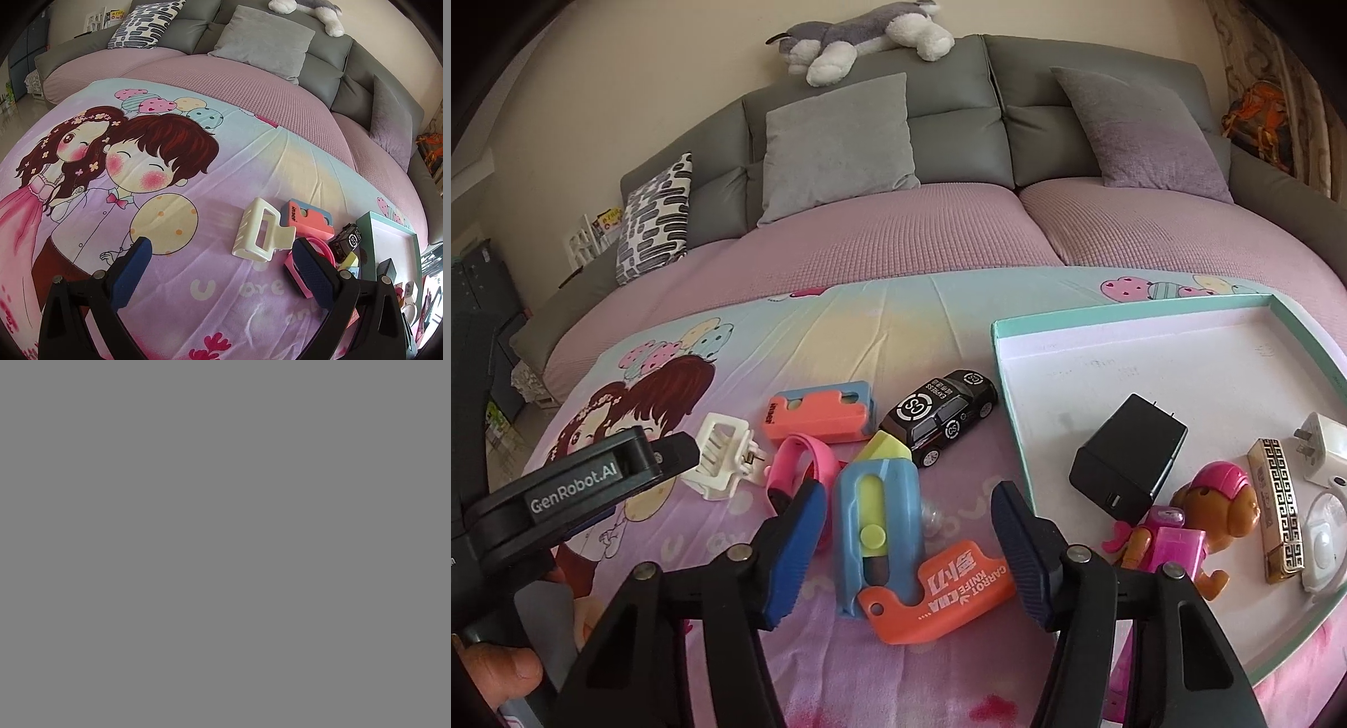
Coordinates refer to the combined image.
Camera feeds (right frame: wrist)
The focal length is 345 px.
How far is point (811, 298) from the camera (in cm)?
35.1
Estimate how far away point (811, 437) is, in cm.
17.9
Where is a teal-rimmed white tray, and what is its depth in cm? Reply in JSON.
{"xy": [1123, 358], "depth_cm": 19.7}
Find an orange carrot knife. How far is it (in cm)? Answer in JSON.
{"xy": [938, 593], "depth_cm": 11.4}
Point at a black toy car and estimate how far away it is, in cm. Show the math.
Location: (940, 414)
Edges: (919, 387), (961, 434)
Apparent size = √((961 - 919)² + (434 - 387)²) = 63 px
Real size ≈ 3.4 cm
Distance from the camera = focal length × real size / apparent size = 345 × 3.4 / 63 = 18.6 cm
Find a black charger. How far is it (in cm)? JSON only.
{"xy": [1129, 457], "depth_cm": 12.2}
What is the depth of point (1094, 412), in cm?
17.6
